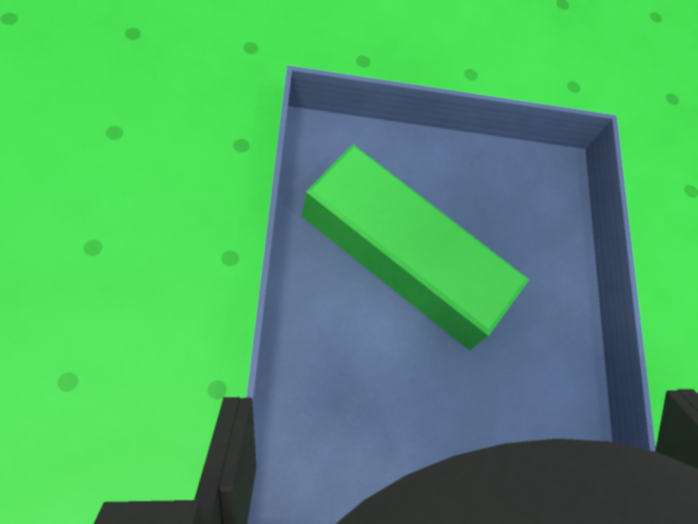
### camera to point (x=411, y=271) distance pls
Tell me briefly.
Somewhere near 9.2 inches.

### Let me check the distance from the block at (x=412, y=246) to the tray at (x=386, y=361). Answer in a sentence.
They're about 1.7 inches apart.

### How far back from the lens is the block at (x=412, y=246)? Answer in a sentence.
The camera is 9.3 inches from the block at (x=412, y=246).

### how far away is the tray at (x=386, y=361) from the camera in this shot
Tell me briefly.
Estimated at 9.6 inches.

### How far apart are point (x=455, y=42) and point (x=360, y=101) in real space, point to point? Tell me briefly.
Roughly 2.7 inches in a straight line.

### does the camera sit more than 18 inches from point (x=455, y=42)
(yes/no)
no

